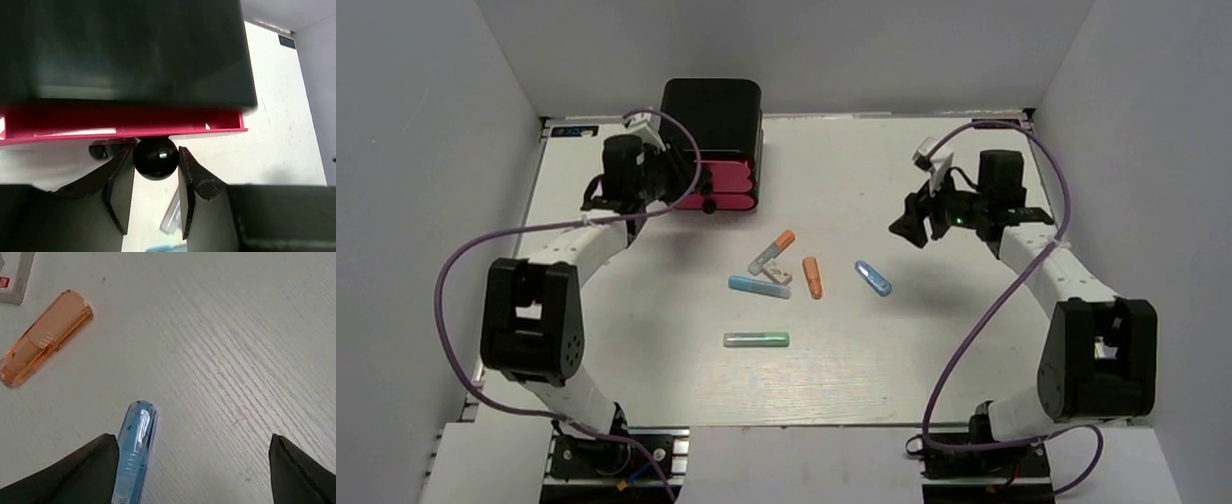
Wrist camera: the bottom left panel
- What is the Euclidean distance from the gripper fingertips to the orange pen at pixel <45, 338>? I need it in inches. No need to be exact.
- About 8 inches.
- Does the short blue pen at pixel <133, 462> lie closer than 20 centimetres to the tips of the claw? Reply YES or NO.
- YES.
